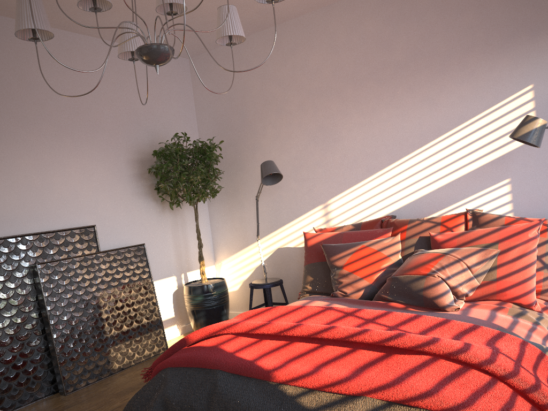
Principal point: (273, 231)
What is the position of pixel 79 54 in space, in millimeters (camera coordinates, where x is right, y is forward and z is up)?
(-1698, 4136, 1543)

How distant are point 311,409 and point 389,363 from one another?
0.39 metres

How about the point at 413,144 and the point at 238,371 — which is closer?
the point at 238,371

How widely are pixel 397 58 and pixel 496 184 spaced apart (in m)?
1.29

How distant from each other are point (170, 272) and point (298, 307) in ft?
7.78

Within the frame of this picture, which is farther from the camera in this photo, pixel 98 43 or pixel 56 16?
pixel 98 43

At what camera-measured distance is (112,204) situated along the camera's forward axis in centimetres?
432

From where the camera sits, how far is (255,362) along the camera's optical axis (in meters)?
2.28

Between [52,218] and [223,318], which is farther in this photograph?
[223,318]

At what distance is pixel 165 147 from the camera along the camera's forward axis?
442 centimetres

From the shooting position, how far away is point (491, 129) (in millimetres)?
3543

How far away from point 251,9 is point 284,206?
71.0 inches

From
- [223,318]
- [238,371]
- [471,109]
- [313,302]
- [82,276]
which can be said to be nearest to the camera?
[238,371]

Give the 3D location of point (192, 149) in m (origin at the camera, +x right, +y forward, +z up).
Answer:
(-0.80, 4.63, 0.80)

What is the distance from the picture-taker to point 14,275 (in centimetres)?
350

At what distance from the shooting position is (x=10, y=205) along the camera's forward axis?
3594 millimetres

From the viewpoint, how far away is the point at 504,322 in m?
2.52

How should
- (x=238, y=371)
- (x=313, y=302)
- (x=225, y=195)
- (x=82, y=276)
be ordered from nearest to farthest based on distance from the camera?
(x=238, y=371) → (x=313, y=302) → (x=82, y=276) → (x=225, y=195)

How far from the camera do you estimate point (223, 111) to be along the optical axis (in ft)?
16.5

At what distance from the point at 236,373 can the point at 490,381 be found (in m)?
1.14

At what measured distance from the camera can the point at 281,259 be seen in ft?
15.8

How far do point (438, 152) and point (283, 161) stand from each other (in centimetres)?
149

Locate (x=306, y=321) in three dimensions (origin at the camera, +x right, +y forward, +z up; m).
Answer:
(0.18, 2.62, -0.50)
